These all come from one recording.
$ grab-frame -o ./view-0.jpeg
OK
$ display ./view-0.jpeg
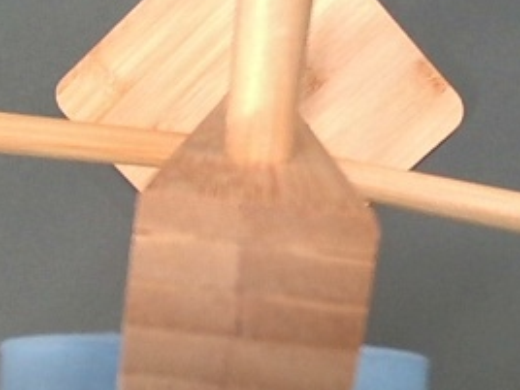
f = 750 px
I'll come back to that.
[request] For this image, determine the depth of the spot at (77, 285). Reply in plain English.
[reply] The spot at (77, 285) is at a depth of 42.8 centimeters.
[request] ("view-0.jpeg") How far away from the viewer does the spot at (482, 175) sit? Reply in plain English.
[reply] The camera sees the spot at (482, 175) at a depth of 41.8 centimeters.
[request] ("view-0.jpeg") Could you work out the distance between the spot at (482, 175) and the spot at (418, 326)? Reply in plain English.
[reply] The segment joining the spot at (482, 175) and the spot at (418, 326) has a length of 9.4 centimeters.
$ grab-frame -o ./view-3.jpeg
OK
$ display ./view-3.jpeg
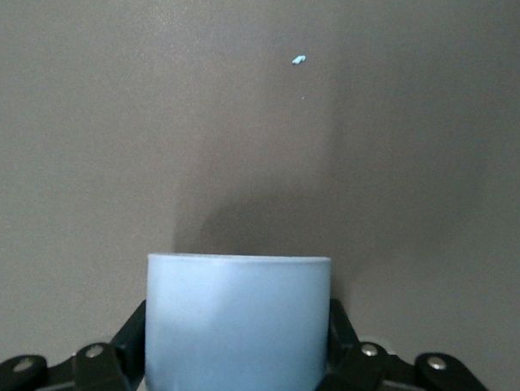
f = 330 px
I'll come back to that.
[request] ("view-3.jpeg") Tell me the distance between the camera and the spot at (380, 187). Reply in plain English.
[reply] Along the camera's viewing axis, the spot at (380, 187) is 18.1 centimeters out.
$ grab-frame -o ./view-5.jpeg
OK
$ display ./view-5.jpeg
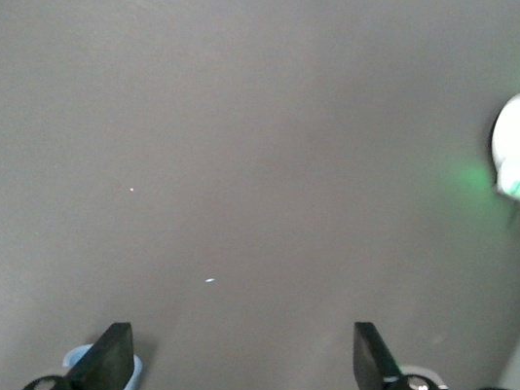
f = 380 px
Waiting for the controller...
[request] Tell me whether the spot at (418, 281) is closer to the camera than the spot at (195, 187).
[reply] No
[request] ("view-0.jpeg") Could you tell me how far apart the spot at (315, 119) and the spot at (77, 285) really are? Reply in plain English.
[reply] Straight-line distance, the spot at (315, 119) to the spot at (77, 285): 16.5 centimeters.
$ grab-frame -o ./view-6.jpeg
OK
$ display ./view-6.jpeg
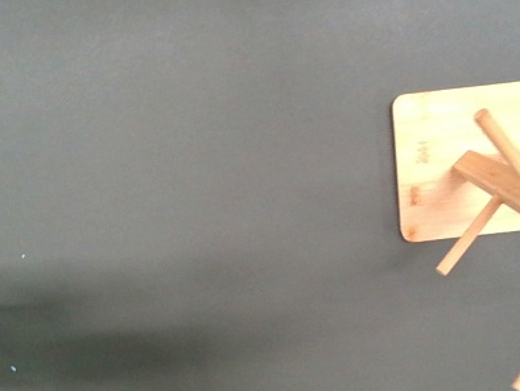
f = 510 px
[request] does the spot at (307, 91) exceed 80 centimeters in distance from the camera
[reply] No
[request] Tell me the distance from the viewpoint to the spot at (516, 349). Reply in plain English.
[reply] The spot at (516, 349) lies at roughly 57.6 centimeters from the camera.
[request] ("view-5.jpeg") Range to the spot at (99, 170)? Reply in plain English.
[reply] Relative to the camera, the spot at (99, 170) sits at a depth of 44.6 centimeters.
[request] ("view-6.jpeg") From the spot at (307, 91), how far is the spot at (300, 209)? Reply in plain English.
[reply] The straight-line distance between the spot at (307, 91) and the spot at (300, 209) is 12.7 centimeters.
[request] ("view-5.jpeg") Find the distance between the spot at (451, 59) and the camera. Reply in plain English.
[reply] From where the picture was taken, the spot at (451, 59) is about 58.9 centimeters away.
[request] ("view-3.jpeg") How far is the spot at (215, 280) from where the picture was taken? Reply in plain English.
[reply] The z-distance from the camera to the spot at (215, 280) is 10.0 centimeters.
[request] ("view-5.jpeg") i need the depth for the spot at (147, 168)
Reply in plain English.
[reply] Measured from the camera, the spot at (147, 168) is 46.2 centimeters away.
